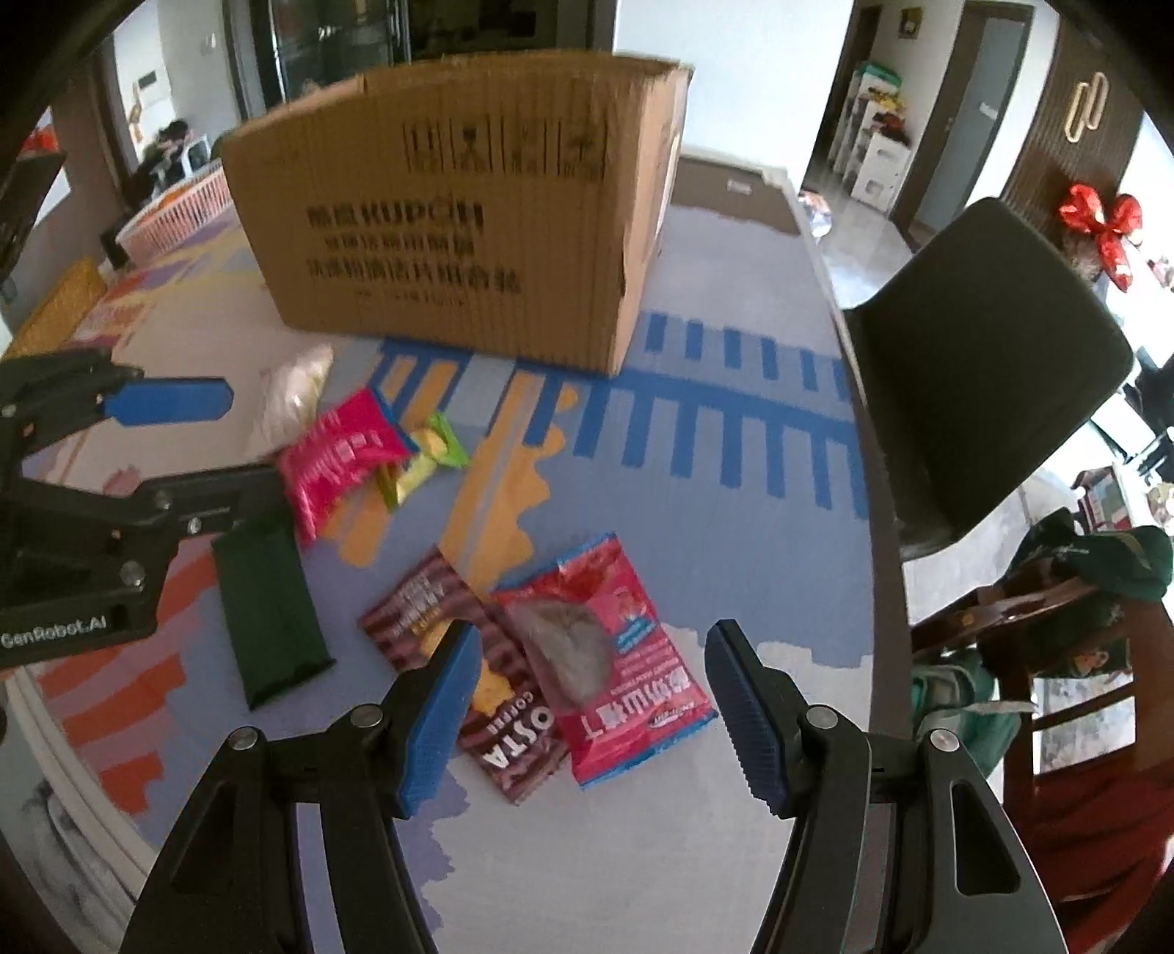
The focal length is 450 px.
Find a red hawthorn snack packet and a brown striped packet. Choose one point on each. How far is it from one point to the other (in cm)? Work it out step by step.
Red hawthorn snack packet: at (621, 690), depth ~ 13.9 cm
Brown striped packet: at (511, 737), depth ~ 14.0 cm
Offset across the image ~ 4.2 cm
Depth offset = 14.0 - 13.9 = 0.1 cm
Straight-line distance = sqrt(offset across the image**2 + depth offset**2) = sqrt(4.2**2 + 0.1**2) = 4.2 cm
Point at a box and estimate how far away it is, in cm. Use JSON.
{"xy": [483, 203], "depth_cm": 14.6}
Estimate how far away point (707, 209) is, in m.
0.346
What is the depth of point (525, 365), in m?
0.230
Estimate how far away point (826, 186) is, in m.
2.354
